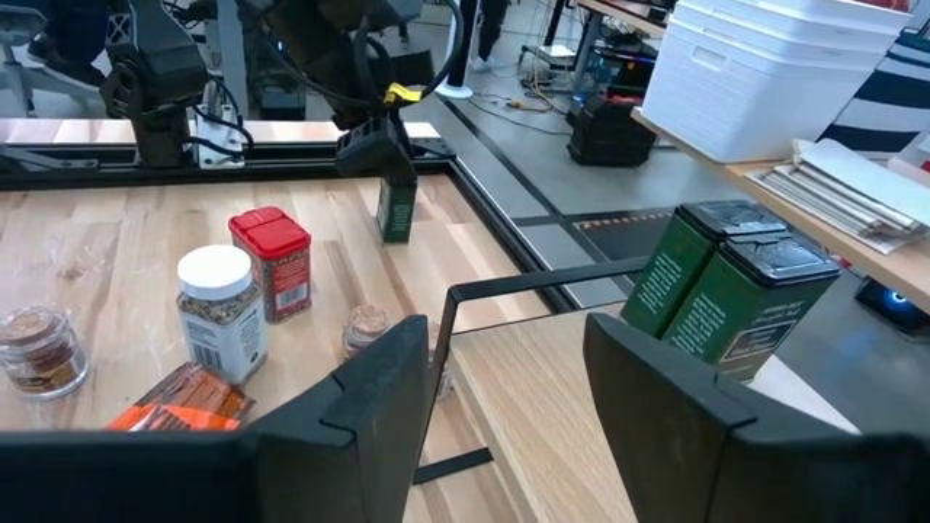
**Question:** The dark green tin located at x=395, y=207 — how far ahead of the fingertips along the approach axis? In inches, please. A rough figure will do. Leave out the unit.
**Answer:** 16

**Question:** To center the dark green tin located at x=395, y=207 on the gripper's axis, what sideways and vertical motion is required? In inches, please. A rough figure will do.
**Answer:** left 3, down 3

